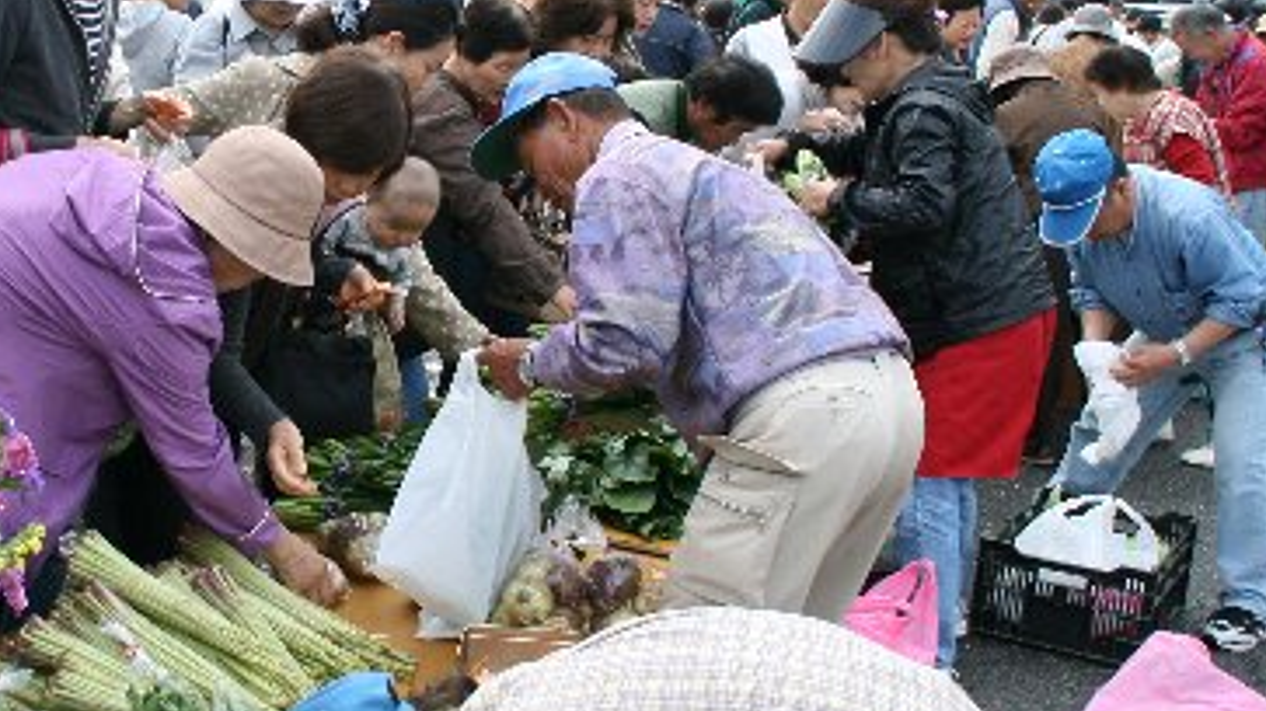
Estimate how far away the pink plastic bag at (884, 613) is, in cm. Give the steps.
Opposite edges: (923, 560), (923, 666)
Physical size ≈ 22.0 cm
Apparent size = 666 - 560 = 106 px
Focal length ≈ 1720 px
Depth = focal length * physical size / apparent size = 1720 * 22.0 / 106 = 357.0 cm
